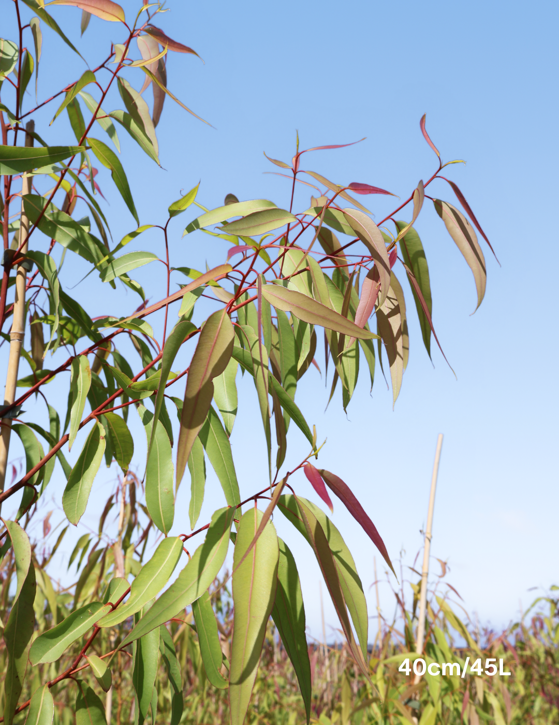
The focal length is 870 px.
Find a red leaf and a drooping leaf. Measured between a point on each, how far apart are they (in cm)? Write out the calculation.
Red leaf: pixel (356, 512), depth ≈ 70.7 cm
Drooping leaf: pixel (202, 380), depth ≈ 64.2 cm
Offset in the image plane ≈ 16.1 cm
Depth offset = 70.7 - 64.2 = 6.5 cm
Straight-line distance = √(offset in the image plane² + depth offset²) = √(16.1² + 6.5²) = 17.4 cm
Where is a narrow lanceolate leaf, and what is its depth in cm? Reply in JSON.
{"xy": [326, 571], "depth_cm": 67.7}
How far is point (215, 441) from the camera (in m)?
0.803
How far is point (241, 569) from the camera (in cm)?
65.4
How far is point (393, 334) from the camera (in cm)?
80.7
